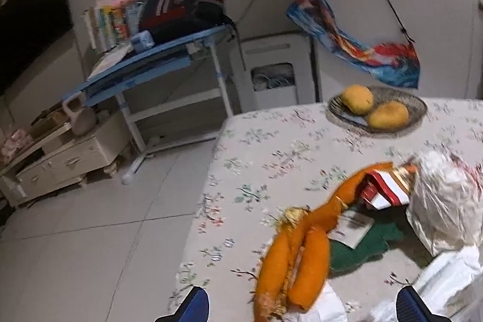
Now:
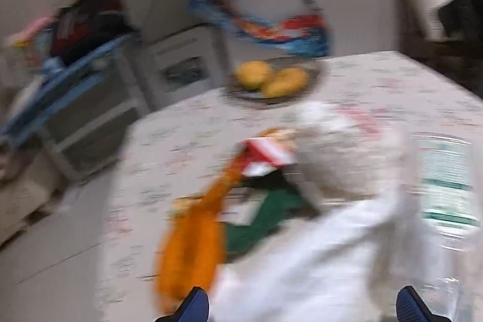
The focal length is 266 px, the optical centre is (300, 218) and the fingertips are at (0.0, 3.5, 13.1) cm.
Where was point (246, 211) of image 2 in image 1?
[352, 234]
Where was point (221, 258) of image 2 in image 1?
[326, 272]
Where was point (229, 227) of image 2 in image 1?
[334, 245]
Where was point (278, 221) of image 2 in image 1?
[381, 249]
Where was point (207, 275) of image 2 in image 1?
[314, 287]
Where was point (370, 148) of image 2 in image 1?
[476, 202]
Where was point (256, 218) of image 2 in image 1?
[360, 243]
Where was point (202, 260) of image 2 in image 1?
[309, 271]
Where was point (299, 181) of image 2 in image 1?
[412, 220]
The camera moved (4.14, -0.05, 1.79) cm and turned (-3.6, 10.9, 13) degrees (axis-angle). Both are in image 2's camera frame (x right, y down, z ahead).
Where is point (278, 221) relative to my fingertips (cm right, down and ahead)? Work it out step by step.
Match in image 1: (381, 249)
Lens distortion: small
Corrected for the turn = (381, 249) rotated by (3.6, -10.9, -13) degrees = (331, 219)
Parallax in x = 331 - 278 = 53 px
Pixels from centre = 331 - 300 = 31 px
Depth = (focal length · move right - pixels from centre · move ahead) / parallax = (266 · 4.14 - 31 · 1.79) / 53 = (1101.24 - 55.49) / 53 = 1045.75 / 53 = 19.7 cm
Right of the camera = (x - centre x) · depth / focal length = (278 - 300) · 19.7 / 266 = -1.6 cm
Down from the camera = (y - centre y) · depth / focal length = (221 - 218) · 19.7 / 266 = 0.2 cm
From the fingertips = (right, down, depth) - fingertips = (-1.6, 0.2, 19.7) - (0.0, 3.5, 13.1) = (-1.6, -3.3, 6.6) cm
Between the fingers? no
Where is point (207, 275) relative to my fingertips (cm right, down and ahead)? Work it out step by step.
Match in image 1: (314, 287)
Lens distortion: too large to triangulate
Depth ≈ 15.0 cm
Right of the camera ≈ -5.6 cm
Down from the camera ≈ 3.4 cm
From the fingertips = (right, down, depth) - fingertips = (-5.6, 3.4, 15.0) - (0.0, 3.5, 13.1) = (-5.6, -0.1, 1.9) cm
Between the fingers? no
